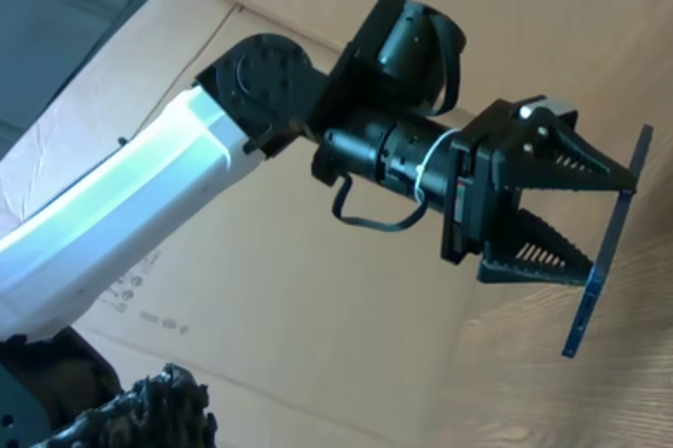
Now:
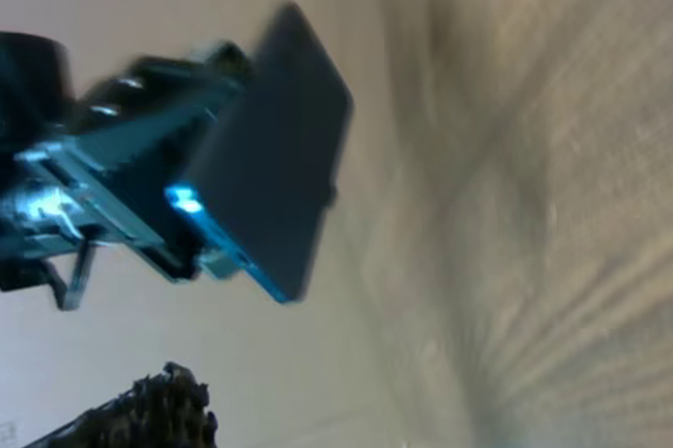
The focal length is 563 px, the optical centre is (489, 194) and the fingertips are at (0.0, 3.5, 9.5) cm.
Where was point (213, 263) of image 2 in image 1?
[487, 269]
